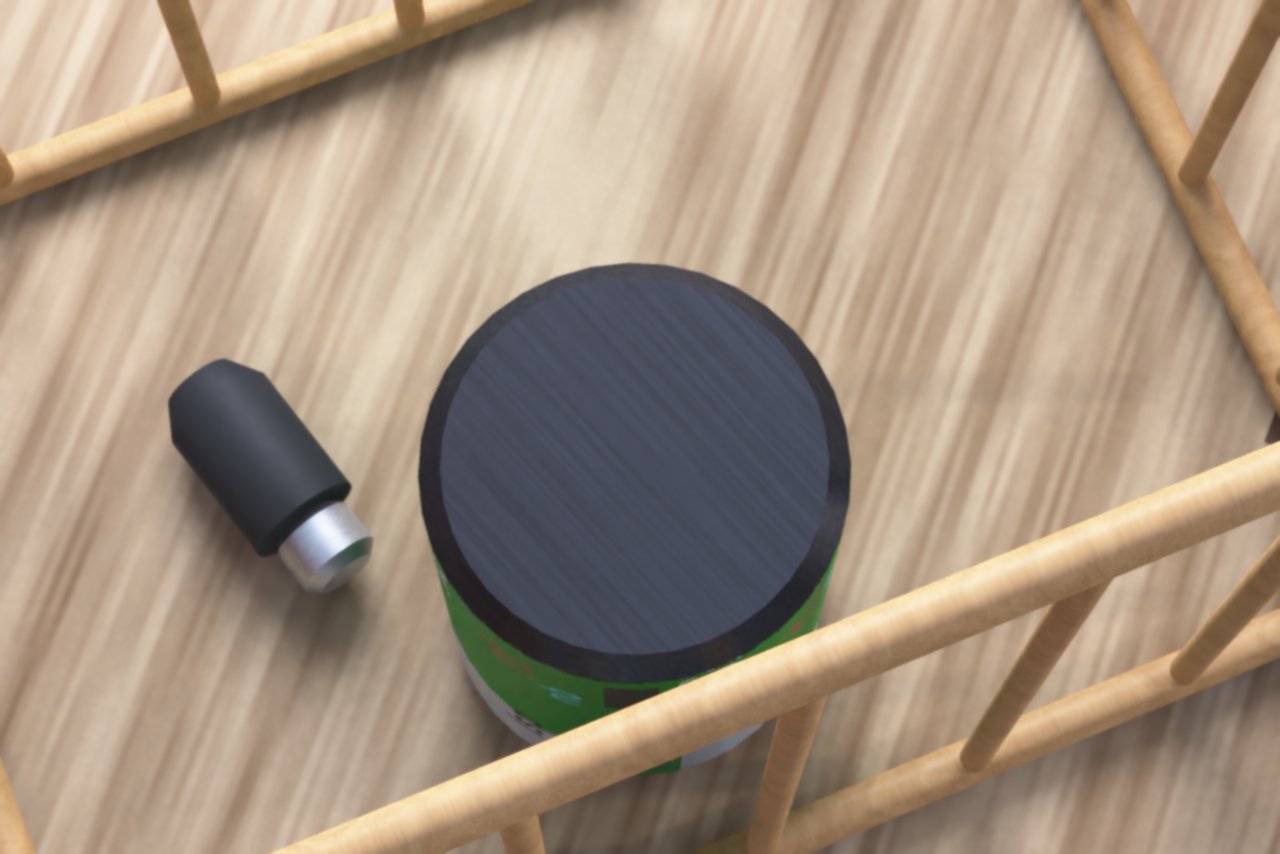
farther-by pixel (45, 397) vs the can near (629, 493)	4.7 inches
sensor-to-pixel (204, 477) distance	25.4 inches
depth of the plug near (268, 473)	25.1 inches
